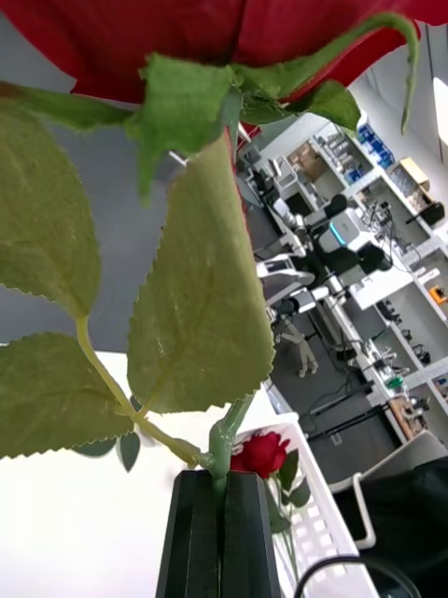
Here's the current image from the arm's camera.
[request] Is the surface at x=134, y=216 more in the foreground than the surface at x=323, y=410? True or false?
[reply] True
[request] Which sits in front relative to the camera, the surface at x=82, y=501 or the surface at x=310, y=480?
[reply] The surface at x=82, y=501
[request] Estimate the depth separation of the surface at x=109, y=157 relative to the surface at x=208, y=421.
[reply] About 2.23 metres
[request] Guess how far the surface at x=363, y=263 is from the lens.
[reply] About 1.97 metres
